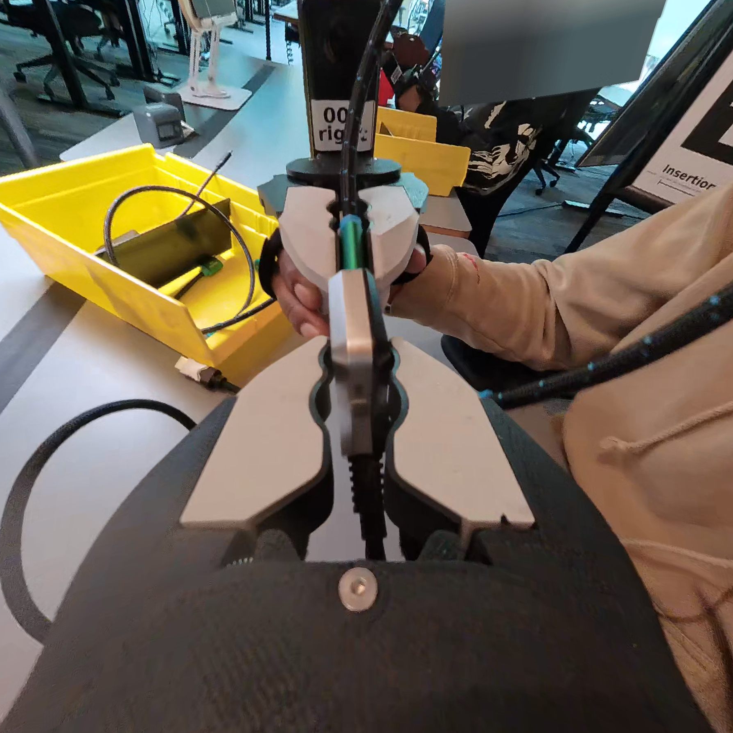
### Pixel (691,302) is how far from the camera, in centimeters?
Pixel (691,302) sits about 27.7 centimeters away.

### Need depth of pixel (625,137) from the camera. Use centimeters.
It's roughly 70.1 centimeters from the lens.

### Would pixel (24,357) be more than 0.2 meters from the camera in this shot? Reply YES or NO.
YES

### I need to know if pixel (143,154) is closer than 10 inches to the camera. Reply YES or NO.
NO

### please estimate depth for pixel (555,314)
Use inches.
The camera is 14.6 inches from pixel (555,314).

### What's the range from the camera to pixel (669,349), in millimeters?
Its depth is about 75 millimeters.

